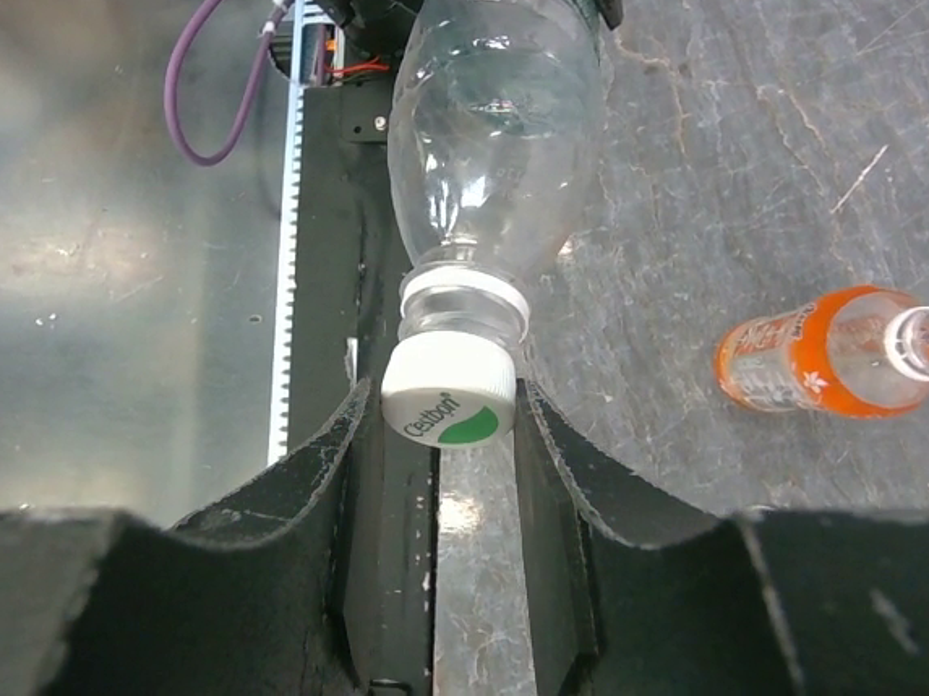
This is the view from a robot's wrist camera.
Is it wrong to say that the white bottle cap seen at (x=448, y=388) sits left of the orange bottle seen at (x=864, y=351) from the camera's point of view? -> no
If the arm carries something sideways from the orange bottle seen at (x=864, y=351) to the white bottle cap seen at (x=448, y=388), which direction does it move across the picture, right or left? -> left
